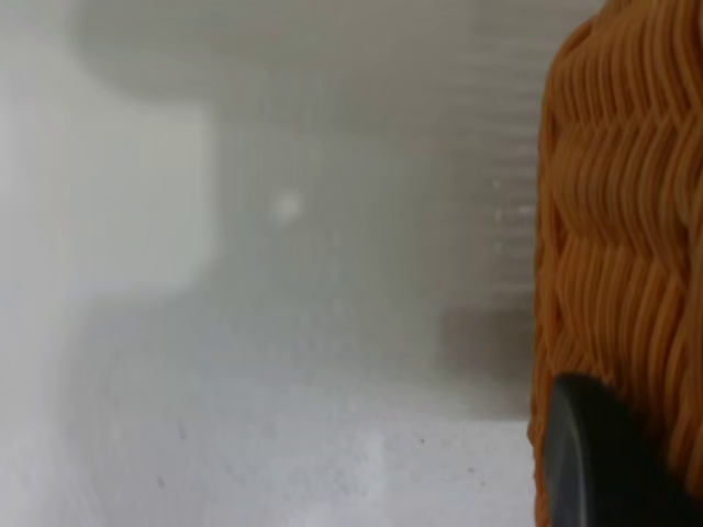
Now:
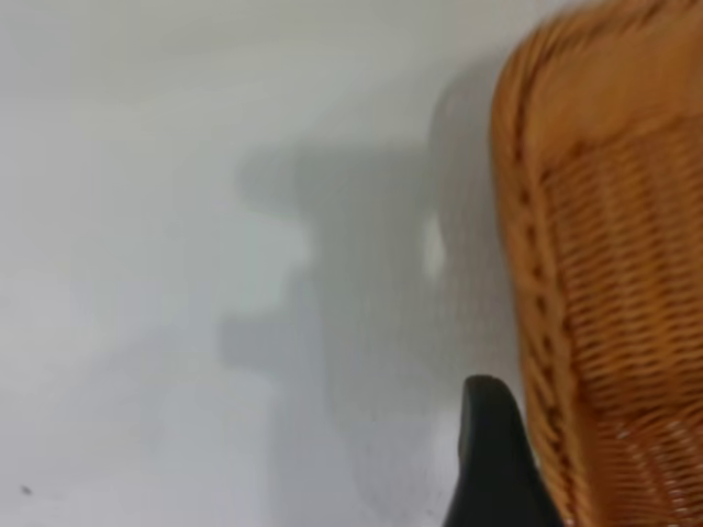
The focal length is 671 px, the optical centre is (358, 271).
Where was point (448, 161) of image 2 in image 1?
[437, 27]
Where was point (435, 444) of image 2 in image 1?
[273, 469]
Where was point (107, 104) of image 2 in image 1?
out of view
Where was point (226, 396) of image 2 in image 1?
out of view
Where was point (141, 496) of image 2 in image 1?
out of view
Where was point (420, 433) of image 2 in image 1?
[254, 448]
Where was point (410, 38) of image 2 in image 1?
out of view
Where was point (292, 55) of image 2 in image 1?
out of view
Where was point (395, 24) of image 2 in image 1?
out of view
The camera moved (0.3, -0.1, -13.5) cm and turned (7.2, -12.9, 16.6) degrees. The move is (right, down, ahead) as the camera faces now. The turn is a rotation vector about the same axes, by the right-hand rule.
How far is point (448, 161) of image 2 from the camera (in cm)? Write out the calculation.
Same point in image 1: (437, 27)
Lens distortion: small
Without the rotation = (437, 27) rotated by (-7.2, 12.9, -16.6) degrees = (526, 76)
Parallax in y = 76 − 161 = -85 px
Pixels from centre = 76 − 271 = -195 px
Depth = (focal length × move down − pixels from centre × move ahead) / parallax = (671 × (-0.1) − (-195) × (-13.5)) / (-85) = (-67.1 − 2632.5) / (-85) = -2699.6 / (-85) = 31.8 cm
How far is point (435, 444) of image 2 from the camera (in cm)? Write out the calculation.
Same point in image 1: (273, 469)
Lens distortion: small
Without the rotation = (273, 469) rotated by (-7.2, 12.9, -16.6) degrees = (499, 560)
Parallax in y = 560 − 444 = 116 px
Pixels from centre = 560 − 271 = 289 px
Depth = (focal length × move down − pixels from centre × move ahead) / parallax = (671 × (-0.1) − 289 × (-13.5)) / 116 = (-67.1 − (-3901.5)) / 116 = 3834.4 / 116 = 33.1 cm
